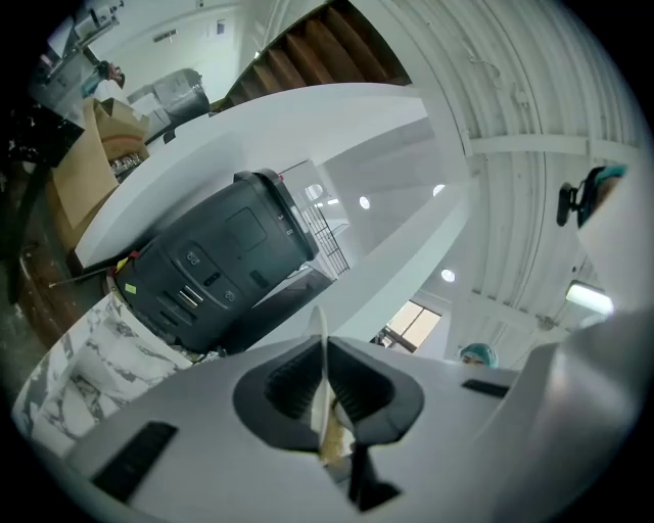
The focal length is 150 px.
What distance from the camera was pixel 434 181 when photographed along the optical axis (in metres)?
3.273

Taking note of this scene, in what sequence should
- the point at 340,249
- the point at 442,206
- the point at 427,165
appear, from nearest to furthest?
1. the point at 442,206
2. the point at 427,165
3. the point at 340,249

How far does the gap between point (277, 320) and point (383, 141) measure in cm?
476.8

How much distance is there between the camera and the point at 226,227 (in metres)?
0.542

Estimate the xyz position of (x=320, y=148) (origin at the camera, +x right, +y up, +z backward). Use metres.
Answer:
(-0.055, 1.196, -1.429)

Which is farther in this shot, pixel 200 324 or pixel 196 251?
pixel 200 324

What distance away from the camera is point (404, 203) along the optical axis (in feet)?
14.044

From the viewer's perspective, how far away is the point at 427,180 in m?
3.388

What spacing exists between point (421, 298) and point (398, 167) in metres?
4.735

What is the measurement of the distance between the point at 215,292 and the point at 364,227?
5.771 metres

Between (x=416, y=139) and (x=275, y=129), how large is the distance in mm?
4156

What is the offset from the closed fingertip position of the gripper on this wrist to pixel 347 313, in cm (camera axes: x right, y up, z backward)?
(7.4, -13.9, -43.3)

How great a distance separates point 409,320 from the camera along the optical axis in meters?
5.102

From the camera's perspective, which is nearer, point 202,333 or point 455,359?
point 202,333

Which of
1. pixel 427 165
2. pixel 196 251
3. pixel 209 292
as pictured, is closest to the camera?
pixel 196 251

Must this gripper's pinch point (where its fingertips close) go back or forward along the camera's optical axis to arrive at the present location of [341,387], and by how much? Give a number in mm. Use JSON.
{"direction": "back", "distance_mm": 31}

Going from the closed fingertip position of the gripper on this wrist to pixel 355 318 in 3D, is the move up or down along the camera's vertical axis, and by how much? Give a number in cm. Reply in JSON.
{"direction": "down", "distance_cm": 15.4}

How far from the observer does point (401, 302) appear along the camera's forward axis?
2.079ft

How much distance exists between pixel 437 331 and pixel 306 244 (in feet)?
17.949

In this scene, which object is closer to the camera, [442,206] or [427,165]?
[442,206]

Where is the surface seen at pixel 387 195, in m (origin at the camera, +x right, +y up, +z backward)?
(1.970, 2.062, -4.465)

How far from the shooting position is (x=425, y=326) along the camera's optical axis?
15.100 feet

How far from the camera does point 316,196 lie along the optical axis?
1.905 meters

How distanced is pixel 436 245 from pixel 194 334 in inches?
50.68

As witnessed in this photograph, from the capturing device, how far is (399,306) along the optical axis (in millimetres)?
633

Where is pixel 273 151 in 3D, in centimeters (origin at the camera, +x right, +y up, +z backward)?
(-32.7, 68.7, -82.3)

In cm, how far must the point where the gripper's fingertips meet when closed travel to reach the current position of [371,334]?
57.4
